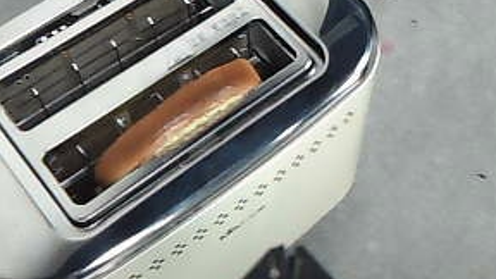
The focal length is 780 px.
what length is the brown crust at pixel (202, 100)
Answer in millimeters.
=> 102
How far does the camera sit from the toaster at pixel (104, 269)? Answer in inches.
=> 14.3
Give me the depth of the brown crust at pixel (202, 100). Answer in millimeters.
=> 401
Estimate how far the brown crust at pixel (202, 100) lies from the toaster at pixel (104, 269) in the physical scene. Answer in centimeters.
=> 9.7
